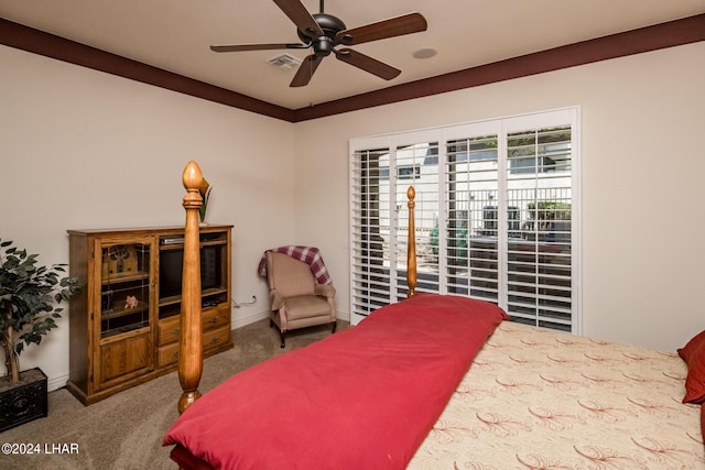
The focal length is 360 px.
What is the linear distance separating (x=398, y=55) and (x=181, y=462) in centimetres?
325

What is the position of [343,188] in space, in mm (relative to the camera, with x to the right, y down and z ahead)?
(-118, -585, 4492)

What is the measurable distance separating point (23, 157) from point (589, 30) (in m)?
4.43

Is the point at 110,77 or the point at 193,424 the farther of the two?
the point at 110,77

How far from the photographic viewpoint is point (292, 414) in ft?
3.81

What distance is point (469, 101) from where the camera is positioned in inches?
138

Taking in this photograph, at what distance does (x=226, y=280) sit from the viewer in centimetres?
365

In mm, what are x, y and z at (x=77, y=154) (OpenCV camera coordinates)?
(-2292, -671, 2965)

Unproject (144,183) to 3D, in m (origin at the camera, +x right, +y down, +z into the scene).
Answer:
(-2.00, -0.50, 3.42)

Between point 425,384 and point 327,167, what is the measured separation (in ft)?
11.9

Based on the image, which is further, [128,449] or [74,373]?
[74,373]

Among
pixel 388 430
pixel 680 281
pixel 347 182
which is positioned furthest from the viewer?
pixel 347 182

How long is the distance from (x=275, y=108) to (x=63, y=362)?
350 cm

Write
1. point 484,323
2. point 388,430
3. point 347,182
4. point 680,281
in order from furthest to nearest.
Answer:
point 347,182
point 680,281
point 484,323
point 388,430

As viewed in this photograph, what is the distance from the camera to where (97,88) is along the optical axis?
10.1 ft

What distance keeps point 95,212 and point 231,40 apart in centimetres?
188

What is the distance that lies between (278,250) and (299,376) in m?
3.17

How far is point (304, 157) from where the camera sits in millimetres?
4875

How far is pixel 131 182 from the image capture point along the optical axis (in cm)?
332

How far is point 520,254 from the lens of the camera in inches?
126

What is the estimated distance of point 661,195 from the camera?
8.82ft

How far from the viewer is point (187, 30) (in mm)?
2729
